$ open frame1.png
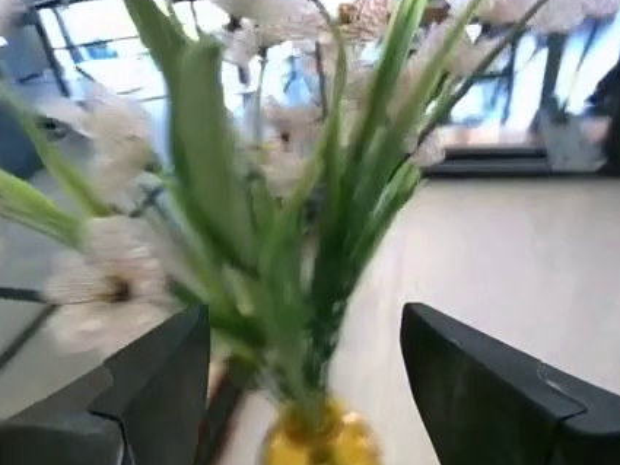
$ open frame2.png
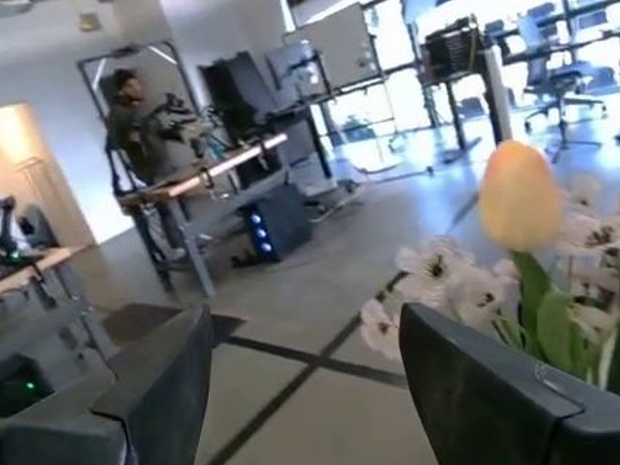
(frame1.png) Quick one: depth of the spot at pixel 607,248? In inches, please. 20.4 inches
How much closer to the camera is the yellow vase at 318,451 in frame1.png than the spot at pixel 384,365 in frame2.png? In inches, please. 71.4 inches
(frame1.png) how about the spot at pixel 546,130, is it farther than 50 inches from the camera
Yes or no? No
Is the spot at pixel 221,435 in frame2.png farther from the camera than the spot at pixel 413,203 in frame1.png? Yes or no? Yes
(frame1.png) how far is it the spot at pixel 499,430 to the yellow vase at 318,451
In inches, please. 7.1 inches
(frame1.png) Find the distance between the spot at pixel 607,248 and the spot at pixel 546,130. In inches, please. 10.2 inches
